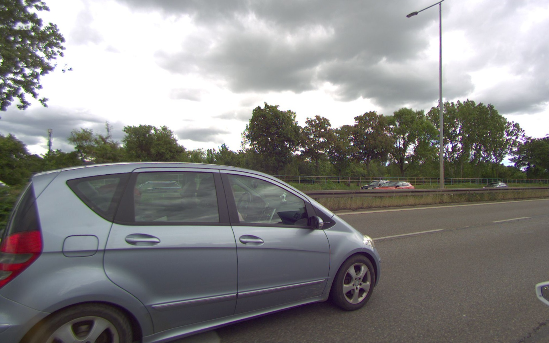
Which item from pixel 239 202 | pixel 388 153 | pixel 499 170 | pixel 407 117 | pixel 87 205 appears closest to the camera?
pixel 239 202

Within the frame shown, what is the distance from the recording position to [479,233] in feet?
23.7

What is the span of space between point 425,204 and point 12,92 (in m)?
29.9

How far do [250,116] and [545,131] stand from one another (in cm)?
8245

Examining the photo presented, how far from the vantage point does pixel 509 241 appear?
637 centimetres

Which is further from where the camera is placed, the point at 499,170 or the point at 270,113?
the point at 499,170

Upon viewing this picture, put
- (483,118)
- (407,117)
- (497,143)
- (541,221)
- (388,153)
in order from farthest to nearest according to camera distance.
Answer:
(497,143) > (483,118) > (388,153) > (407,117) > (541,221)

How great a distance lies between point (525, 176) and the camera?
76872 millimetres

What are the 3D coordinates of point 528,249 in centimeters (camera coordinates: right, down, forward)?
(526, 152, 587)

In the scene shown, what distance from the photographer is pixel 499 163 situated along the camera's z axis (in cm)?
6558

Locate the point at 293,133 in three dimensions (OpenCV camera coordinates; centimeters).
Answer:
(223, -505, 3706)

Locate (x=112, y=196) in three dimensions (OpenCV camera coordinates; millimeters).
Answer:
(-1186, 159, 2035)

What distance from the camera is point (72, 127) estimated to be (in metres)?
27.8

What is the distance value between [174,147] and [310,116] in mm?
21685

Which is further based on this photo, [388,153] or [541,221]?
[388,153]

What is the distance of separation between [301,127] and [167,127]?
20.8 meters

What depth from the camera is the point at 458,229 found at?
7.69 m

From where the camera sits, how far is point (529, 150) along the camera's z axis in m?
75.5

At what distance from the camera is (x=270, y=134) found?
3695 centimetres

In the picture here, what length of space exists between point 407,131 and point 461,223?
4248cm

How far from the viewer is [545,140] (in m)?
73.2

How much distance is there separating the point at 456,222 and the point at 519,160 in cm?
9285

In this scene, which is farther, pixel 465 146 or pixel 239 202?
pixel 465 146
